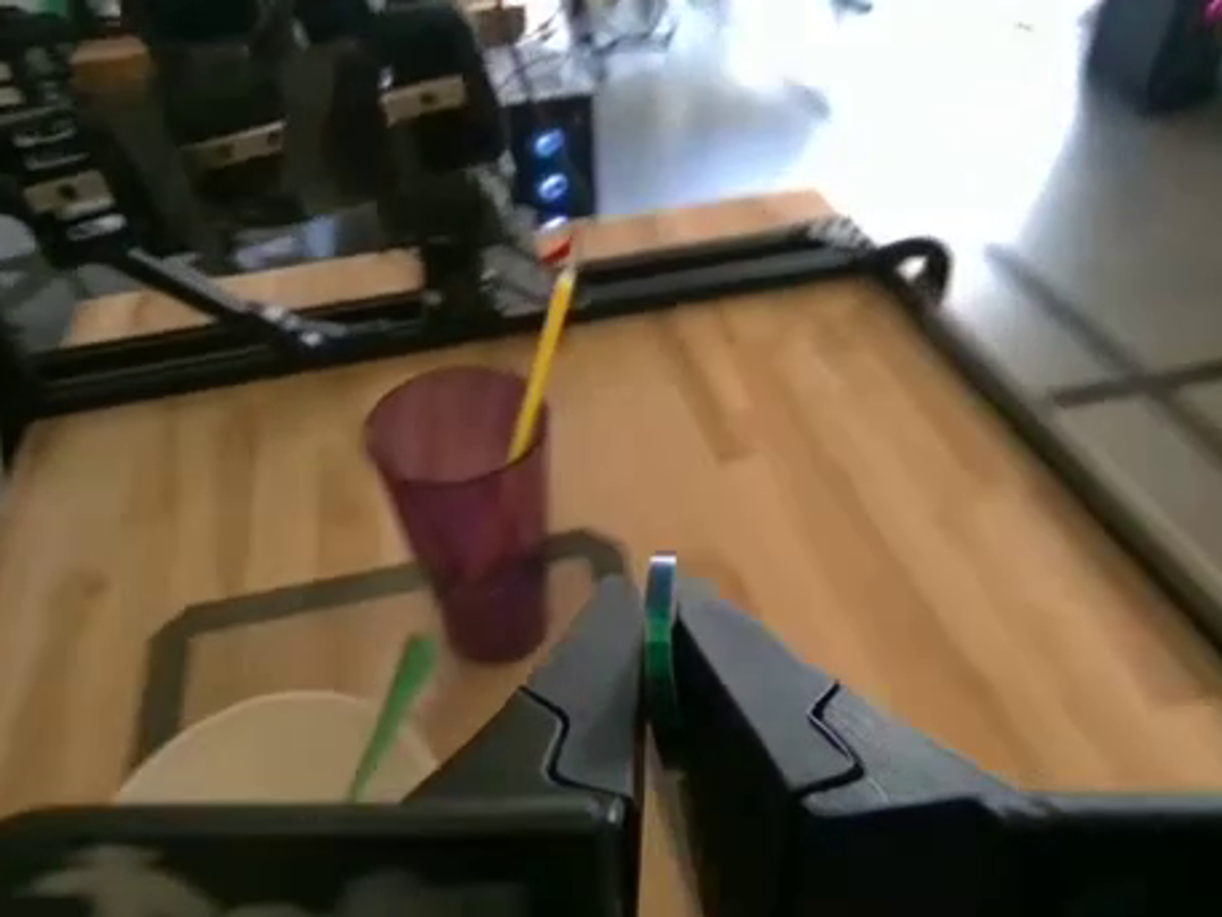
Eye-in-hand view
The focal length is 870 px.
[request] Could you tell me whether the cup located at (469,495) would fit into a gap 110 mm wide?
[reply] Yes
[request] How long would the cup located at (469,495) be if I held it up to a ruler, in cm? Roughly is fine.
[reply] 16 cm, roughly.
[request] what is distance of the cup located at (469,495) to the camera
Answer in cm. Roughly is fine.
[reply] Depth: 39 cm.
